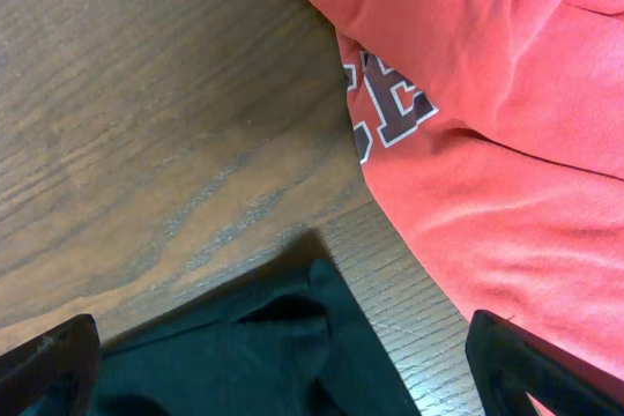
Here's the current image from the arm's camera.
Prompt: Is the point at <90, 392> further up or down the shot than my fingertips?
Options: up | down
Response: down

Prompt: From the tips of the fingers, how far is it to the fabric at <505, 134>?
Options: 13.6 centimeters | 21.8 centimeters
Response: 13.6 centimeters

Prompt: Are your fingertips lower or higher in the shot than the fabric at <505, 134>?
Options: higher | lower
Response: lower

